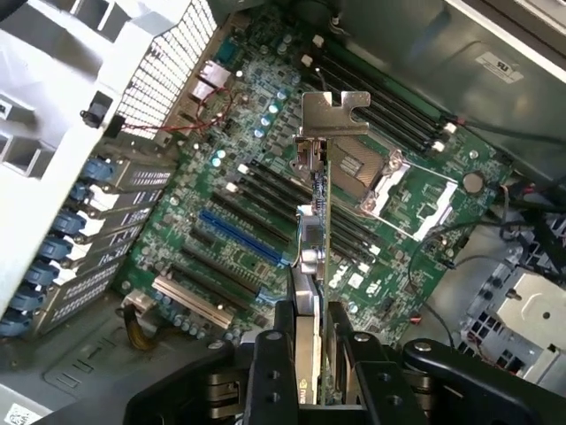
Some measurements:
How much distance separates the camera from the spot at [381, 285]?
35.3 cm.
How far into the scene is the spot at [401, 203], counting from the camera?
34.4 cm.
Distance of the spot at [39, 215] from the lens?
19.2 cm.
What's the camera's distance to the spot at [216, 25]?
28.6 cm.
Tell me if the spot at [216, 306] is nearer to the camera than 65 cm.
Yes.
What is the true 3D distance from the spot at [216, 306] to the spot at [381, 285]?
16.9 cm.
